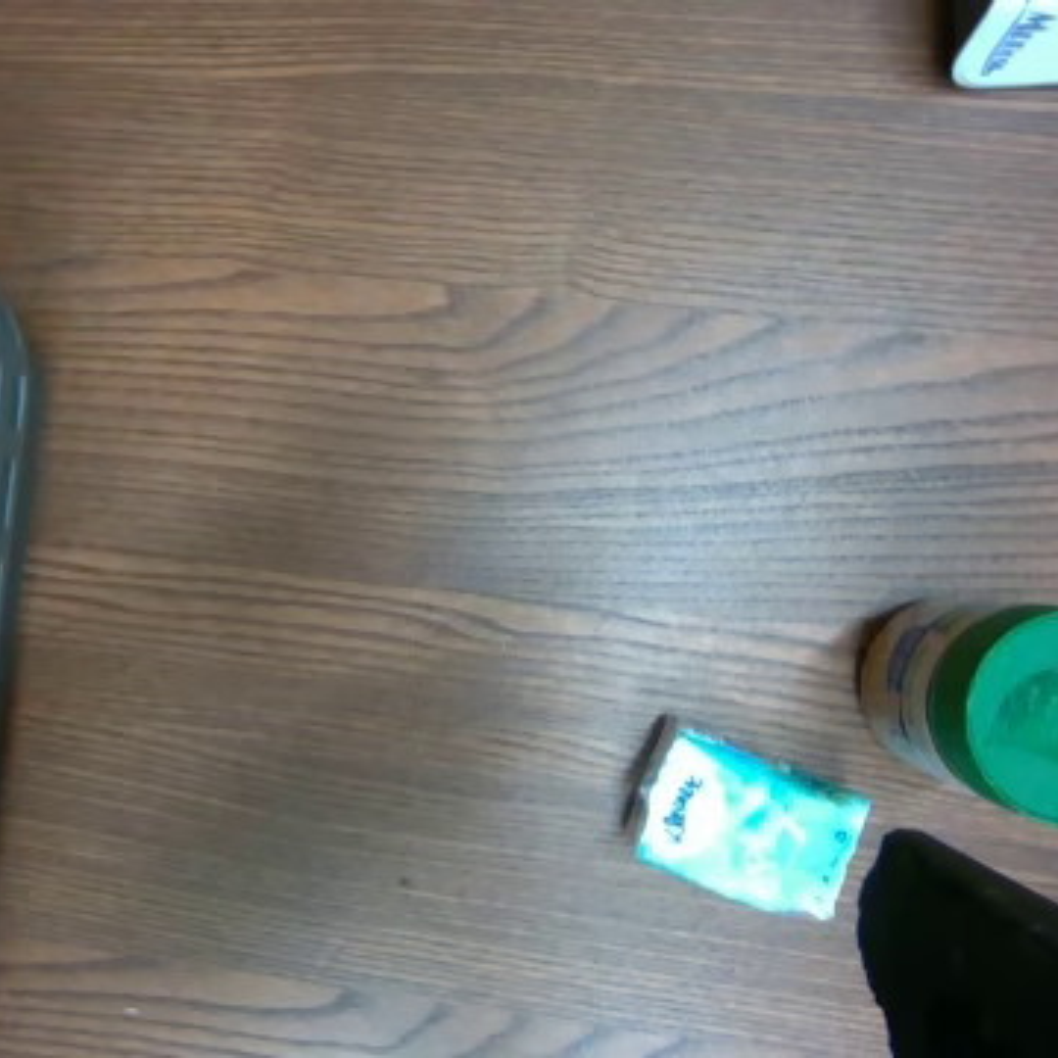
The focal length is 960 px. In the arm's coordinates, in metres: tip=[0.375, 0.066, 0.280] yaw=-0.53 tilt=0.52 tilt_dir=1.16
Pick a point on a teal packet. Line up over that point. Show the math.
Teal packet: at (742, 824)
Where the gripper would land: (454, 658)
Gap right in the picture ≈ 0.104 m
Gap up in the picture ≈ -0.057 m
Picture right, in the arm's axes = (cos(yaw), sin(yaw)) = (cos(-0.53), sin(-0.53)) = (0.863, -0.506)
Picture up, in the arm's axes = (-sin(yaw), cos(yaw)) = (0.506, 0.863)
Move = gap right × picture right + gap up × picture up = 0.104 × (0.863, -0.506) + (-0.057) × (0.506, 0.863) = (0.061, -0.102) m
New position = tip + move = (0.375, 0.066) + (0.061, -0.102) = (0.436, -0.036) m
Distance to move = √(0.061² + (-0.102)²) = 0.119 m
Lined up before moving (within 0.02 m)? 0.119 ≥ 0.02, so no
